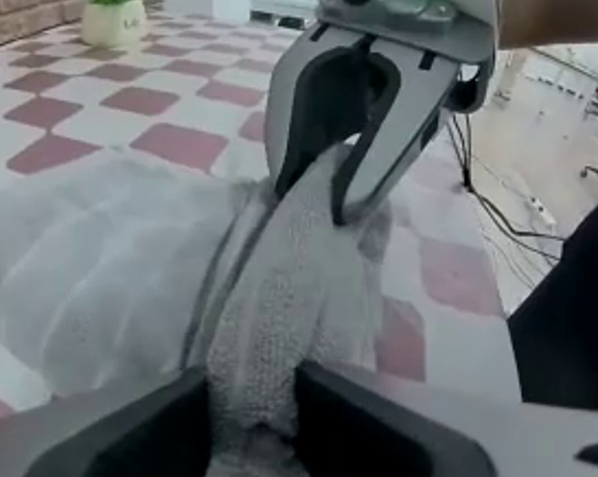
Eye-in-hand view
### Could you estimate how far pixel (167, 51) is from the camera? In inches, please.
19.0 inches

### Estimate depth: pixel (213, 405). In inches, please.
4.1 inches

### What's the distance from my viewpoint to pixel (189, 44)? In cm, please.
52.9 centimetres

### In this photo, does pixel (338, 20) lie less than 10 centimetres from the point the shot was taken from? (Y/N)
N

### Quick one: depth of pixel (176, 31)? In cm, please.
58.7 centimetres

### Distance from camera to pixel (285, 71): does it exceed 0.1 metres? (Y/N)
Y

